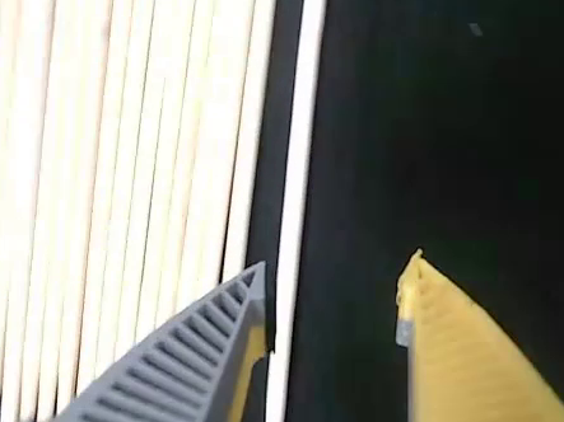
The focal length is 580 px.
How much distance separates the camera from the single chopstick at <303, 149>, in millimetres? 159mm
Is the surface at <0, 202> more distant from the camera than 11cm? Yes
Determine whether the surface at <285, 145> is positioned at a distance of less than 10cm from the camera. No
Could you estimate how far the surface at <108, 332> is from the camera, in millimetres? 176mm
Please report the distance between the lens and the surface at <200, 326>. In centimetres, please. 11.0cm
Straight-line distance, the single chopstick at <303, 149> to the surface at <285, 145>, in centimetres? 0.5cm
